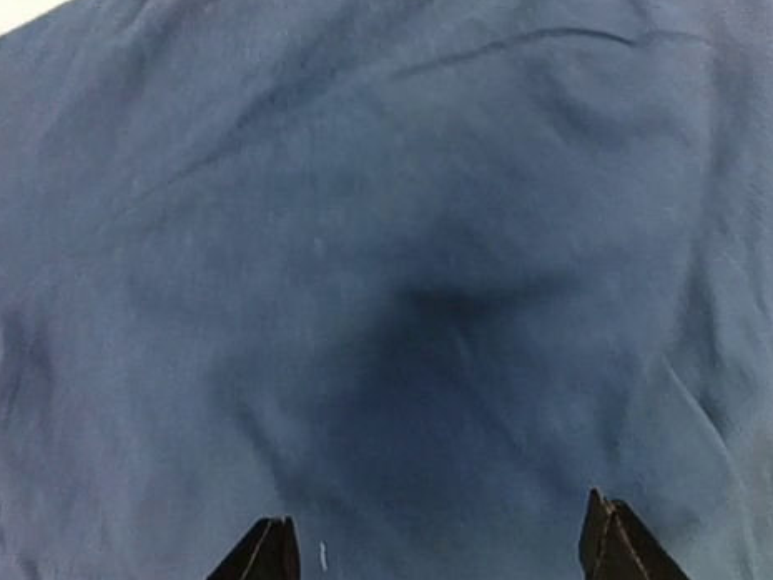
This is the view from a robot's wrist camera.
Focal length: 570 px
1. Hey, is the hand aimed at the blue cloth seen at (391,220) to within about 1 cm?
no
